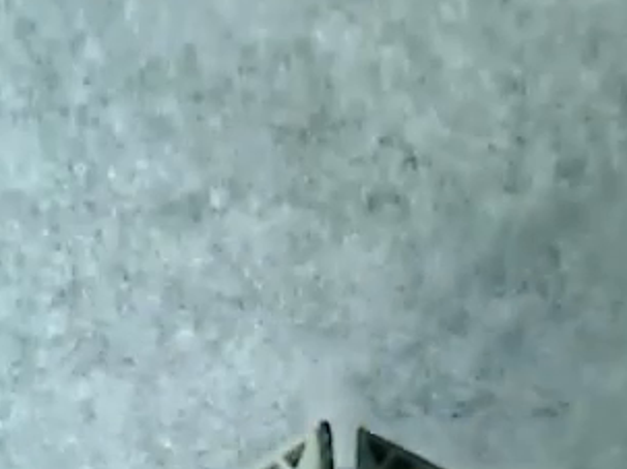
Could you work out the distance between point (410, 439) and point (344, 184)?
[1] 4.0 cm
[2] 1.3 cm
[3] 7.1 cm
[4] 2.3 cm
[1] 4.0 cm
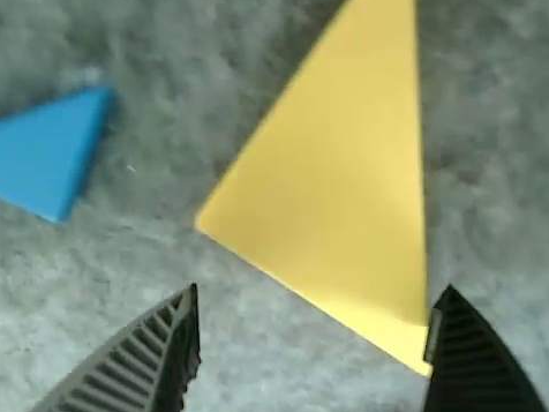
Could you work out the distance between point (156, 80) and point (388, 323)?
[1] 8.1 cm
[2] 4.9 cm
[1] 8.1 cm
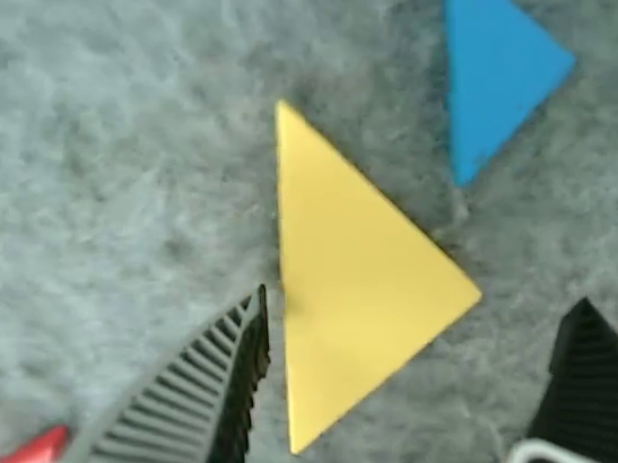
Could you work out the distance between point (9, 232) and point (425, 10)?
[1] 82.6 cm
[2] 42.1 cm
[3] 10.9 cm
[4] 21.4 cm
[3] 10.9 cm
